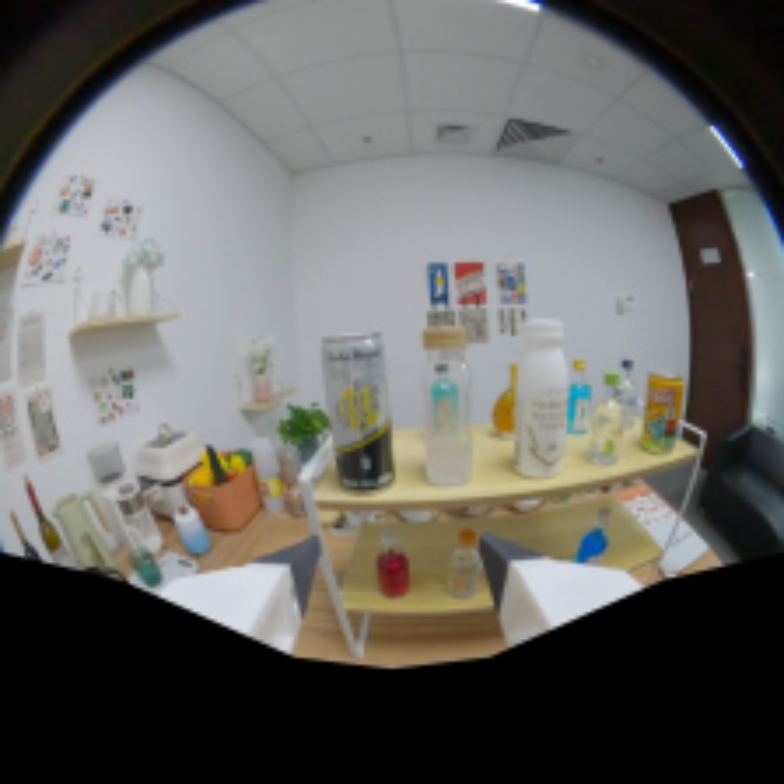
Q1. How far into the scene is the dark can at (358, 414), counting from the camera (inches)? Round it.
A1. About 10 inches from the camera.

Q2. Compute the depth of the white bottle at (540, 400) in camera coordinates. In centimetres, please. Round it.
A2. 25 centimetres.

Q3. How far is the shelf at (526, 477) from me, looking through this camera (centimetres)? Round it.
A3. Estimated at 27 centimetres.

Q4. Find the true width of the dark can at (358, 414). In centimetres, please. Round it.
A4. Roughly 5 centimetres.

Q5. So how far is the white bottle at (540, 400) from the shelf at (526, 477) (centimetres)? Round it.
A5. It's about 8 centimetres.

